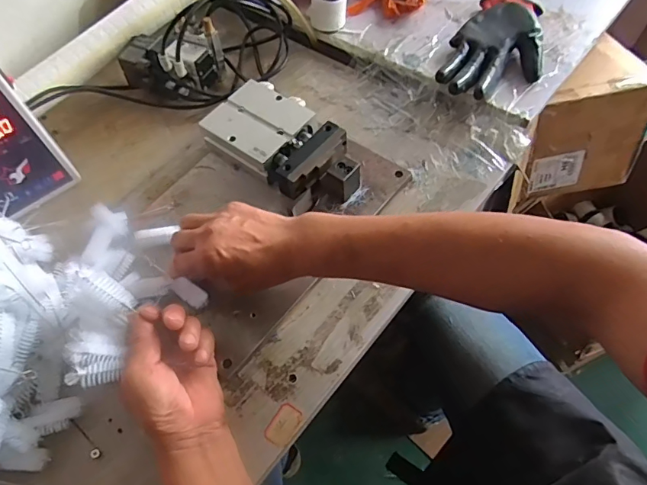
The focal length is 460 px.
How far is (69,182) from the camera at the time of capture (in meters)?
0.590

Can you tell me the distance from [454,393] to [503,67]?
422 millimetres

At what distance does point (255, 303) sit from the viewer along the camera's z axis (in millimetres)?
475

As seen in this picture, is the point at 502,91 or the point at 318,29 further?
the point at 318,29

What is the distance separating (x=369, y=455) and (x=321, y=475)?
129 millimetres

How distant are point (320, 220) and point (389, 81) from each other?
0.323 metres

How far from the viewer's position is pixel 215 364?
437 millimetres

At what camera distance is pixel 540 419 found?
51.5 centimetres

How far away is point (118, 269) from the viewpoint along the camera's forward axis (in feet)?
1.596

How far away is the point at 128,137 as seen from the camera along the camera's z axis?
2.112 feet

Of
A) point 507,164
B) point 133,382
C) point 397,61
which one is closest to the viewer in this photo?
point 133,382

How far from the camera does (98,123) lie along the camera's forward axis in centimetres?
67.1

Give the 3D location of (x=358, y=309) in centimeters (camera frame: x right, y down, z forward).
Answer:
(3.6, 7.1, 48.0)

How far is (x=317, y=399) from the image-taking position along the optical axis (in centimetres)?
43.3

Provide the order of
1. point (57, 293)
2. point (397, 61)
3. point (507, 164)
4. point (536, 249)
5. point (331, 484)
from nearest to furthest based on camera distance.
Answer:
point (536, 249)
point (57, 293)
point (507, 164)
point (397, 61)
point (331, 484)

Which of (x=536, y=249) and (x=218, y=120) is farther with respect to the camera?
(x=218, y=120)

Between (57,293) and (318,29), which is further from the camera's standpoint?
(318,29)

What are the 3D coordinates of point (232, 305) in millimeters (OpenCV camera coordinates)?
(-95, 66, 472)

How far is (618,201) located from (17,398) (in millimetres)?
1311

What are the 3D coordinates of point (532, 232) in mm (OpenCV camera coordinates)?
(151, -7, 338)

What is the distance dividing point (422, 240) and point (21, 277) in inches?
14.52

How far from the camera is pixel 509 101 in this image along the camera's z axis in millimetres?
599

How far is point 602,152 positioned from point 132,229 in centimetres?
83.1
